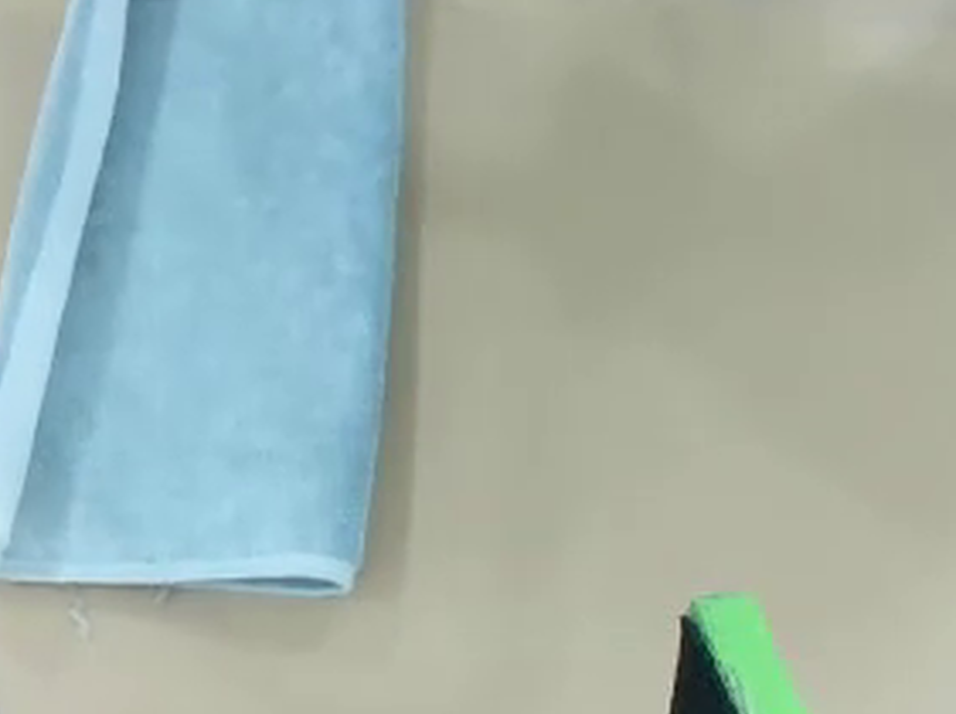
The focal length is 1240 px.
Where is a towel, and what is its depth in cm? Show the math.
Location: (188, 331)
Edge pixels: (17, 204), (392, 253)
Size in pixels = √((392 - 17)² + (253 - 204)²) = 378 px
True size ≈ 16.1 cm
Distance = focal length × true size / size in pixels = 1240 × 16.1 / 378 = 52.8 cm
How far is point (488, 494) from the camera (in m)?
0.442
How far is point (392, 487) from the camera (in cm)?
44.7
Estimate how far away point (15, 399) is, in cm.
47.2
